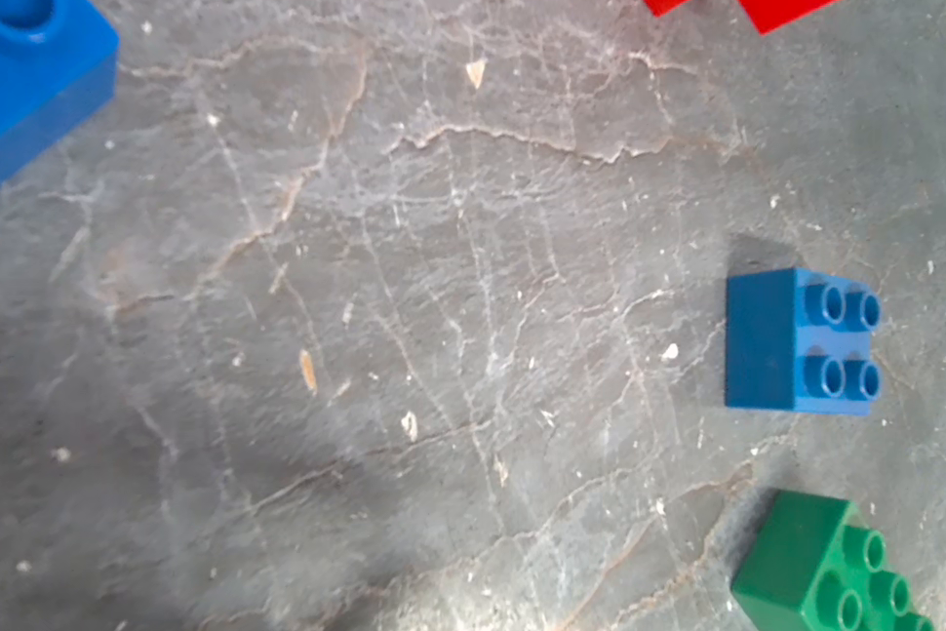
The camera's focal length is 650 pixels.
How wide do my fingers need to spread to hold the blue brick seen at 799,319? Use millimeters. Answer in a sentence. It's about 36mm across.
